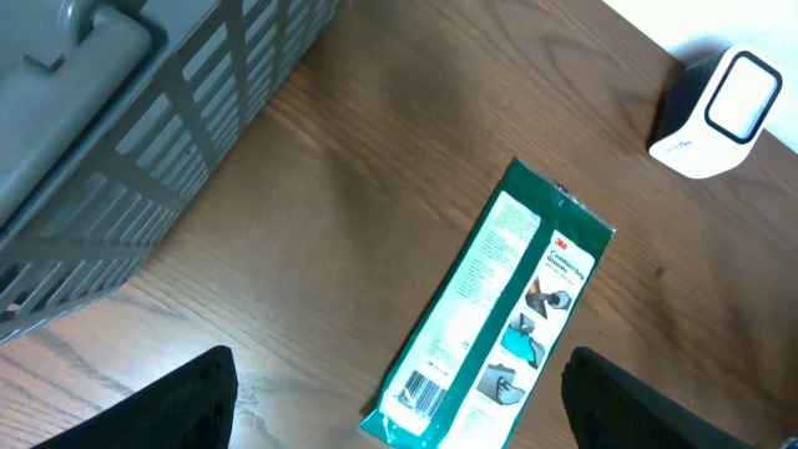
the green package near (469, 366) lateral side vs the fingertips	right
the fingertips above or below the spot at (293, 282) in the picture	below
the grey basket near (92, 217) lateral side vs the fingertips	left
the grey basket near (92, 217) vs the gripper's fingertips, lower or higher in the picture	higher
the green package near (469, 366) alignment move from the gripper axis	6.3 cm to the right; 21.0 cm down
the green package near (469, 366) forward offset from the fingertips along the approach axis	20.9 cm
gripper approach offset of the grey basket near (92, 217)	6.8 cm
